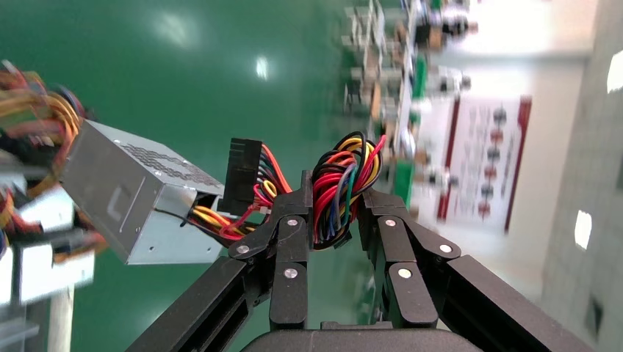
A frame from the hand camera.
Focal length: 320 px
depth margin pixel column 466, row 88 over pixel column 217, row 287: 5.18m
pixel column 569, row 312 distance from viewpoint: 4.16m
pixel column 532, row 324 range from camera: 0.08m
